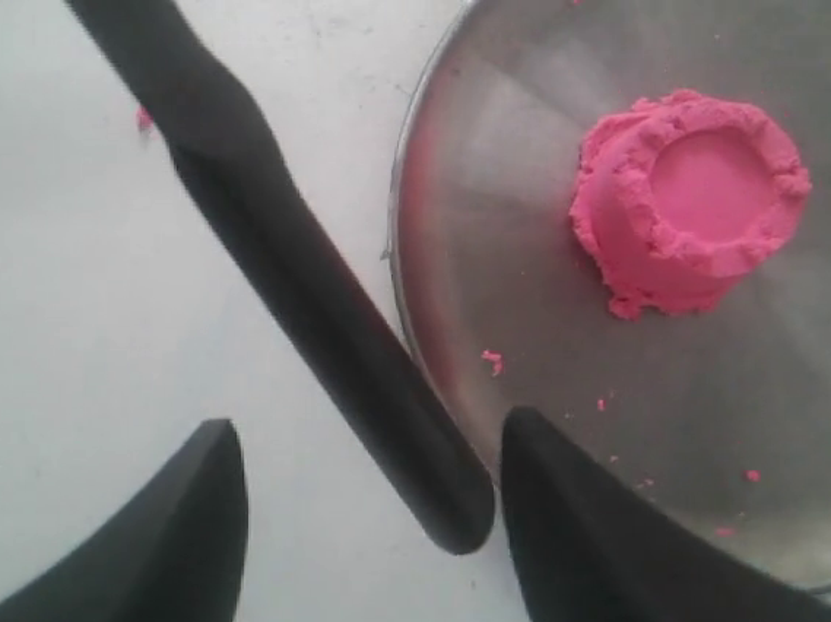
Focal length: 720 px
**Question:** By how much should the gripper move forward to bring its tips level with the dough located at 690,196?
**Answer:** roughly 137 mm

**Question:** By how much should the gripper move forward to bring its tips level with the plate located at 510,175?
**Answer:** roughly 166 mm

**Question:** How far should you strafe to line up with the plate located at 510,175?
**Answer:** right by 58 mm

**Question:** For alignment with the dough located at 690,196, how should the TCP move sideways and vertically in the tool frame?
**Answer:** right by 111 mm, up by 25 mm

